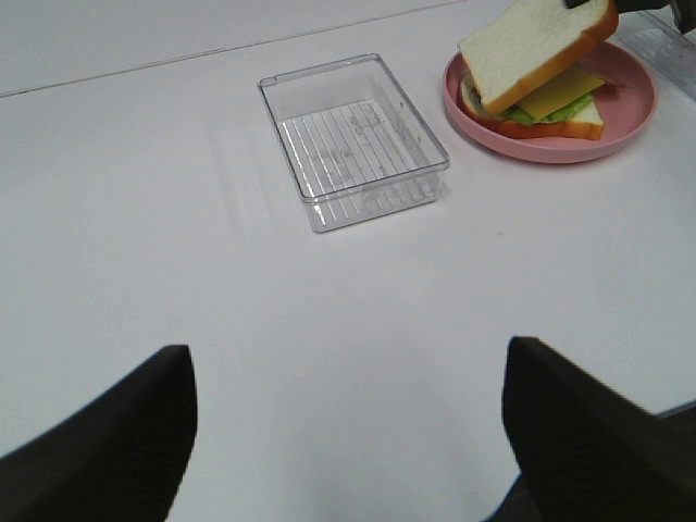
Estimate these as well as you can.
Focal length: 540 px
[request] what is distance of the surface at (324, 39) to the camera
A rough figure will do.
[reply] approx. 694 mm
[request] What's the length of the vector from the surface at (680, 196) to the surface at (613, 100)? A rough figure will do.
[reply] approx. 133 mm
[request] What's the length of the vector from the surface at (434, 103) to the surface at (268, 380)? A rough figure will do.
[reply] approx. 357 mm
[request] Figure out whether the surface at (434, 103) or the surface at (680, 196) is nearer the camera.
[reply] the surface at (680, 196)
[request] Find the depth of the surface at (268, 380). A rough figure will do.
[reply] approx. 388 mm
[request] Now find how far the surface at (91, 42) is from the surface at (613, 269). A rough figure will do.
[reply] approx. 681 mm
